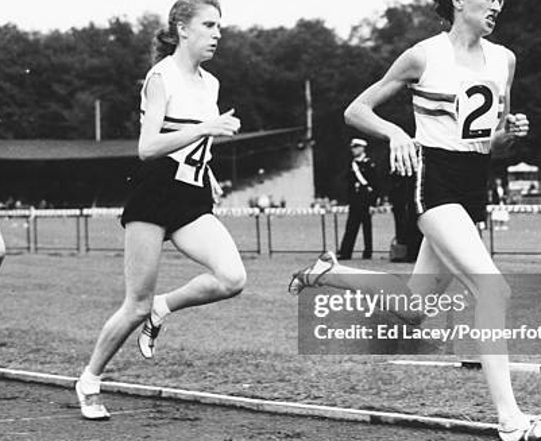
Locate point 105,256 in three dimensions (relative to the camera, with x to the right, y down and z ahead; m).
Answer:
(-3.18, 0.70, 24.80)

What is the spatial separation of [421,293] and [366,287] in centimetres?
123

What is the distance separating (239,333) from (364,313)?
1.76m

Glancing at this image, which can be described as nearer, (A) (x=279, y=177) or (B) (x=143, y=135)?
(B) (x=143, y=135)

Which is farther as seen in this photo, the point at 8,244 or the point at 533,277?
the point at 8,244

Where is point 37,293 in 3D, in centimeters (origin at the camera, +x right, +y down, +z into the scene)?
(-284, 89, 1562)

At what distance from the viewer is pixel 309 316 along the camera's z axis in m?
11.9

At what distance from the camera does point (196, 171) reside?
6679 millimetres

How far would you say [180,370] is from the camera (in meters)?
8.41

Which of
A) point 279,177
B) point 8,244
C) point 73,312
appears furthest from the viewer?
point 279,177

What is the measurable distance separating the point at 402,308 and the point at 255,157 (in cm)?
6662

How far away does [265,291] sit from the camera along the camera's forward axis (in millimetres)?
15537

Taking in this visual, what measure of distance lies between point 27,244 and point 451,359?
2175 cm

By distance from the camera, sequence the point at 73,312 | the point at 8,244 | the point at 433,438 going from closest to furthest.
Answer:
the point at 433,438
the point at 73,312
the point at 8,244

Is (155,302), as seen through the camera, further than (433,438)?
Yes

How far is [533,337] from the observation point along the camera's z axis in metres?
10.7

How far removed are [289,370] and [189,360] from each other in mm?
895

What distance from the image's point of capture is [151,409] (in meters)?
7.00

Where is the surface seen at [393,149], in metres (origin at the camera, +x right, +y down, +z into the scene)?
(0.58, -0.34, 6.12)

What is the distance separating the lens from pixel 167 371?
27.5ft

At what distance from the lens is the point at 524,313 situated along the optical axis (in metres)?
12.6

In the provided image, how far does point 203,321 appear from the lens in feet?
39.7

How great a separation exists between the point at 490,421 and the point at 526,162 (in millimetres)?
73815
